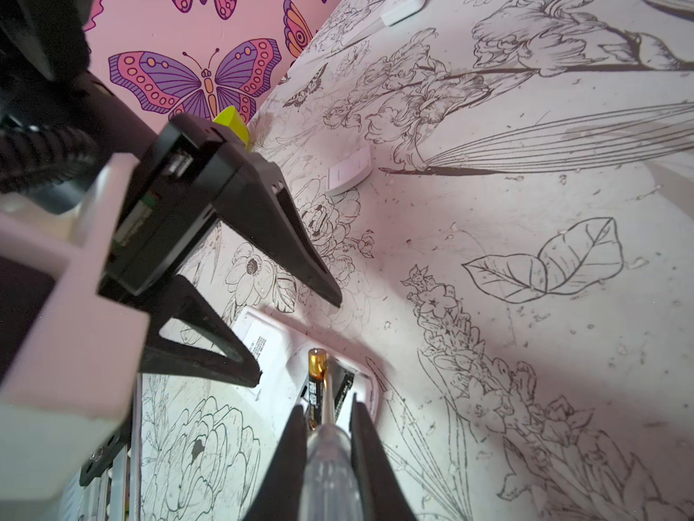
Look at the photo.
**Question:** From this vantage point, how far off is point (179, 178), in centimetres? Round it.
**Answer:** 11 cm

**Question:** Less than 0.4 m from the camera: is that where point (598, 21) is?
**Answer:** yep

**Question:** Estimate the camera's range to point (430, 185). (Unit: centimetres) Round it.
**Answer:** 21 cm

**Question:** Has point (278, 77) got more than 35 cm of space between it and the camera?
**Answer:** yep

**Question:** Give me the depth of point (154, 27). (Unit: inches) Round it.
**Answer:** 18 in

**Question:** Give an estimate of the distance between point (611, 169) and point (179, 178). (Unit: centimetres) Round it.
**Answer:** 20 cm

